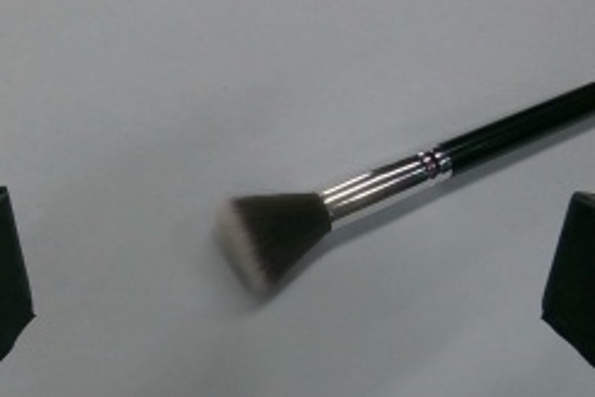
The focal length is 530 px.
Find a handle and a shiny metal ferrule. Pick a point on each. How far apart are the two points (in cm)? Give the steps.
Handle: at (482, 144), depth ≈ 17.3 cm
Shiny metal ferrule: at (371, 190), depth ≈ 16.6 cm
Offset in the image plane ≈ 4.2 cm
Depth offset = 17.3 - 16.6 = 0.7 cm
Distance = √(offset in the image plane² + depth offset²) = √(4.2² + 0.7²) = 4.3 cm
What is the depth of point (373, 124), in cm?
18.7
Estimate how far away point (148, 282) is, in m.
0.160
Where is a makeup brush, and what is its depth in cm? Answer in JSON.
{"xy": [276, 226], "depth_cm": 15.2}
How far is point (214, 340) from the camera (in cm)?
15.4
